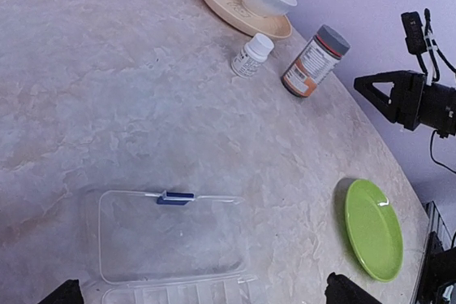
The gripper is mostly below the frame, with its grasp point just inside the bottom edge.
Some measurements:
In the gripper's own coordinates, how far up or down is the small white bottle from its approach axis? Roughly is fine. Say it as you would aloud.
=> five centimetres up
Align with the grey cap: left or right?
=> right
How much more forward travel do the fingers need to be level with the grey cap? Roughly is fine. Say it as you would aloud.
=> thirty-two centimetres
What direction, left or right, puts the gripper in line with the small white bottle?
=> right
